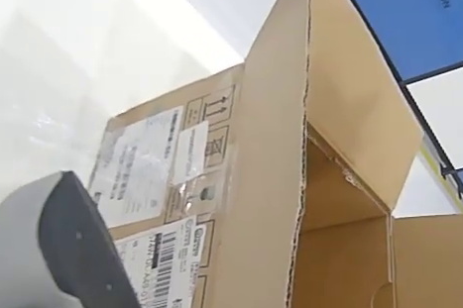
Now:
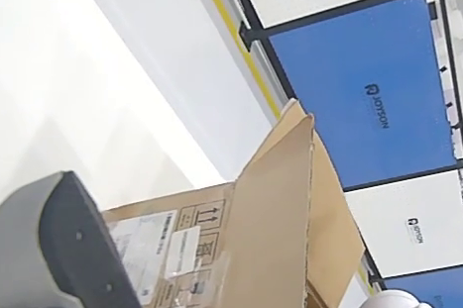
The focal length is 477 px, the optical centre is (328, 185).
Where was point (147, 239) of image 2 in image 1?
[154, 143]
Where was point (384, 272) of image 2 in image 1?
[456, 164]
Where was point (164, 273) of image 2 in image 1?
[172, 180]
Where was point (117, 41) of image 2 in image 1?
out of view
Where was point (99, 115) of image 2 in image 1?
[90, 9]
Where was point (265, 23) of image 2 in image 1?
out of view
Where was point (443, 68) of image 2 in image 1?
out of view
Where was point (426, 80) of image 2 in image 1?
out of view
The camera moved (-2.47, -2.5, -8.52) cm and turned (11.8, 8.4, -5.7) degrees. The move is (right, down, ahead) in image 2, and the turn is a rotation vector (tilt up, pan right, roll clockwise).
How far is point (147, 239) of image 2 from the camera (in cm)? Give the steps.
In image 1: (154, 143)
Lens distortion: small
With the camera's turn undone = (154, 143) rotated by (-11.8, -8.4, 5.7) degrees = (70, 220)
Disparity in x = 70 - 147 = -77 px
Pixels from centre = 70 - 328 = -258 px
Depth = (focal length * move right - pixels from centre * move ahead) / disparity = (477 * (-2.47) - (-258) * (-8.52)) / (-77) = (-1178.19 - 2198.16) / (-77) = -3376.35 / (-77) = 43.8 cm
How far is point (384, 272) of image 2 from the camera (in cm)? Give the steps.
In image 1: (456, 164)
Lens distortion: small
With the camera's turn undone = (456, 164) rotated by (-11.8, -8.4, 5.7) degrees = (381, 271)
Disparity in x = 381 - 384 = -3 px, too small to triangulate
Estimated depth: about 462.2 cm
